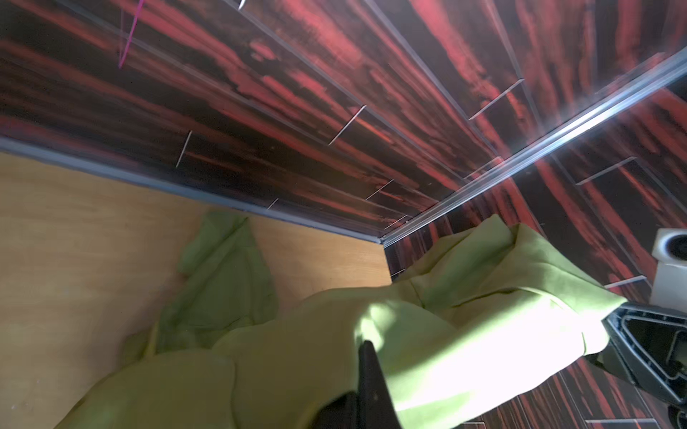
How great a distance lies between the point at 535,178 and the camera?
0.683 m

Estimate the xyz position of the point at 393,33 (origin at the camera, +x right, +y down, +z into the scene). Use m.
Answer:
(0.058, -0.262, 0.362)

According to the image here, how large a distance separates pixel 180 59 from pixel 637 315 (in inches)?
22.25

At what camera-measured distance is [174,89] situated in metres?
0.369

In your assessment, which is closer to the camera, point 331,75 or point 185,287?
point 331,75

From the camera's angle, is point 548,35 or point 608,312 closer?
point 608,312

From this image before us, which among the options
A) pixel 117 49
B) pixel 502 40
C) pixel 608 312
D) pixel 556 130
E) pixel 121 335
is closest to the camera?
pixel 608 312

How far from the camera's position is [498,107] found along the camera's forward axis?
534 millimetres

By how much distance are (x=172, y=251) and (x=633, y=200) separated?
38.74 inches

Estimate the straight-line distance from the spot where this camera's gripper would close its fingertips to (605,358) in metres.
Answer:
0.257

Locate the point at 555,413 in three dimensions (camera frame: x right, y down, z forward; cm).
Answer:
(46.6, 42.2, 55.9)

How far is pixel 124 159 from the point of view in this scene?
1.513 ft

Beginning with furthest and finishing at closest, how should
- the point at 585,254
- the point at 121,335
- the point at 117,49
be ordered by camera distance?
the point at 585,254, the point at 121,335, the point at 117,49

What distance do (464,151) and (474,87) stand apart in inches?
7.40

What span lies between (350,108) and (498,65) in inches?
11.12

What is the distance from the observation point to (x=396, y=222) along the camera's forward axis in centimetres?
92.9

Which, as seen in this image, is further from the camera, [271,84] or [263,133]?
[263,133]

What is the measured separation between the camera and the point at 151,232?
45.5 centimetres

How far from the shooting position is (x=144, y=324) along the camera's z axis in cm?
39.0

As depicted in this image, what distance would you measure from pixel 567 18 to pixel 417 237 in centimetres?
65.3

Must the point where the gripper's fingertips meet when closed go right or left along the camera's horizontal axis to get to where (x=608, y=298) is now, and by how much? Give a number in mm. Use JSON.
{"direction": "right", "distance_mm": 184}

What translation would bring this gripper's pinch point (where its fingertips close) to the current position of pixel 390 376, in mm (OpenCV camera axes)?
(16, 13, 10)

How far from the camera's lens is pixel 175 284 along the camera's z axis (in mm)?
444

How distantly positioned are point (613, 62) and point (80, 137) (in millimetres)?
1015

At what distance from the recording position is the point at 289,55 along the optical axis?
35.9 centimetres

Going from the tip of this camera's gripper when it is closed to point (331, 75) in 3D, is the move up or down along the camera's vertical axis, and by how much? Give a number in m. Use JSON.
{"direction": "up", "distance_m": 0.272}

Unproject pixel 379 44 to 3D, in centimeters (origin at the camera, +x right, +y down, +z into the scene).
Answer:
(3.8, -25.2, 37.1)
